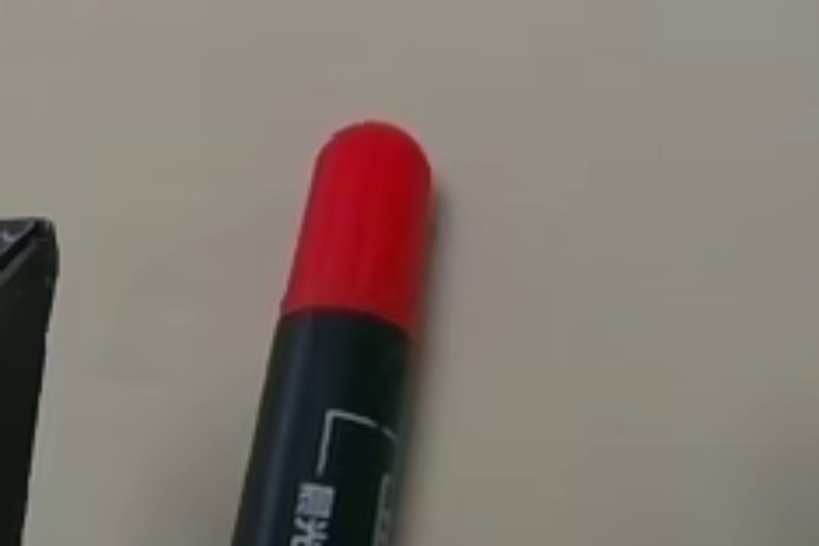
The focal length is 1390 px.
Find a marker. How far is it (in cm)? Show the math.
Position in the image: (313, 470)
Opposite edges: (254, 443), (397, 463)
Size in pixels = sqrt((397 - 254)^2 + (463 - 443)^2) = 144 px
Physical size ≈ 1.7 cm
Distance from the camera = focal length * physical size / size in pixels = 1390 * 1.7 / 144 = 16.4 cm
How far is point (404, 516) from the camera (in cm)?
17.4
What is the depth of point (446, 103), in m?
0.21
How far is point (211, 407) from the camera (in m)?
0.18
